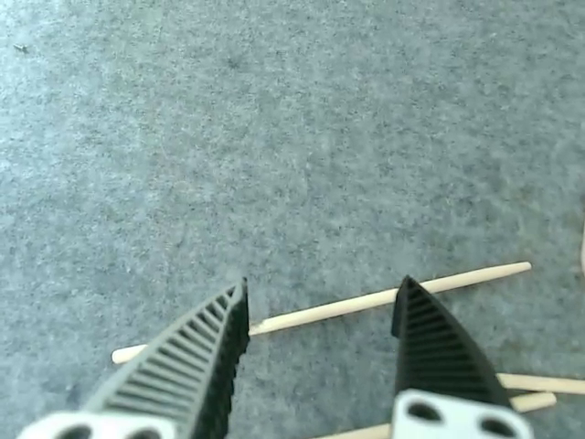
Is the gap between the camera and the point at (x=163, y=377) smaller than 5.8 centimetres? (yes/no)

no

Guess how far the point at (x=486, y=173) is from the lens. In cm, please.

~21.6 centimetres

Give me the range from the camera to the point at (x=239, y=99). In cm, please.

~23.6 centimetres

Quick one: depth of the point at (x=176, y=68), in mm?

~245 millimetres

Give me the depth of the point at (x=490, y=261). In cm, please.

~19.7 centimetres

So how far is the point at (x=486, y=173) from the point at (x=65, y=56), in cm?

~25.2 centimetres

